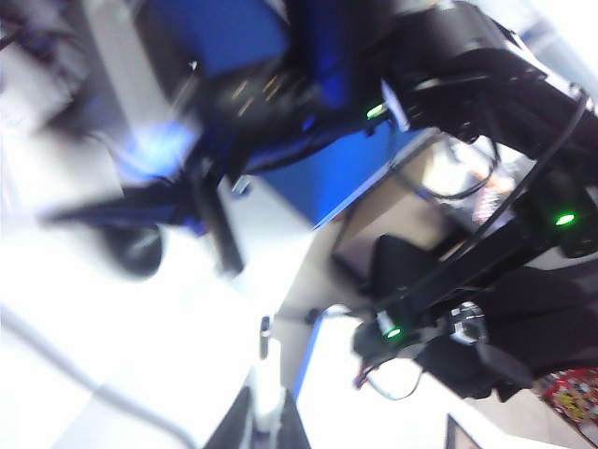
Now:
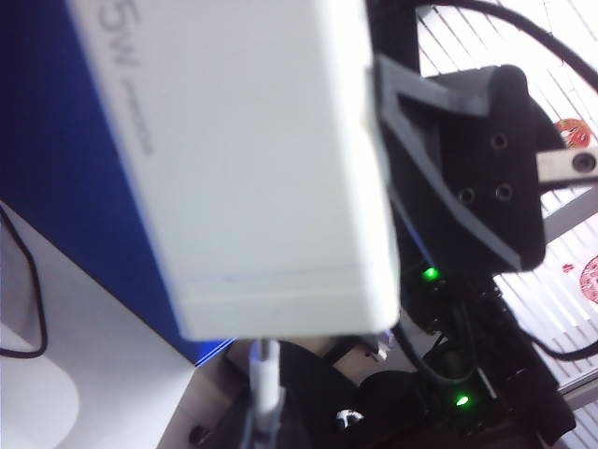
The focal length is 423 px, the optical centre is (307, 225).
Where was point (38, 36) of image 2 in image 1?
out of view
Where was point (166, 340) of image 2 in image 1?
[288, 206]
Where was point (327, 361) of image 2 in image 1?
[432, 254]
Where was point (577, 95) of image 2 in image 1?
out of view
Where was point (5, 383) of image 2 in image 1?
hidden
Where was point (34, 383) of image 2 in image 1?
hidden
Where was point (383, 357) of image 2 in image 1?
hidden
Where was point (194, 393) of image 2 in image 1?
[309, 282]
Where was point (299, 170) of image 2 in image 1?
out of view
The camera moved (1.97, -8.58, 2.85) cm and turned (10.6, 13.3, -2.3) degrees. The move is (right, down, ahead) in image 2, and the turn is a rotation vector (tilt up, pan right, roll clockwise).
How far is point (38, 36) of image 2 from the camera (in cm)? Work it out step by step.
Match in image 1: out of view, so can't triangulate
Depth by eye ≈ 51.2 cm
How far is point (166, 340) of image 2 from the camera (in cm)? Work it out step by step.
Match in image 1: (288, 206)
Lens distortion: small
Without the rotation = (288, 206) rotated by (-10.6, -13.3, 2.3) degrees = (185, 283)
Disparity in y = 283 − 340 = -57 px
Pixels from centre = 283 − 225 = 58 px
Depth = (focal length × move down − pixels from centre × move ahead) ÷ disparity = (423 × (-8.58) − 58 × 2.85) ÷ (-57) = (-3629.34 − 165.3) ÷ (-57) = -3794.64 ÷ (-57) = 66.6 cm
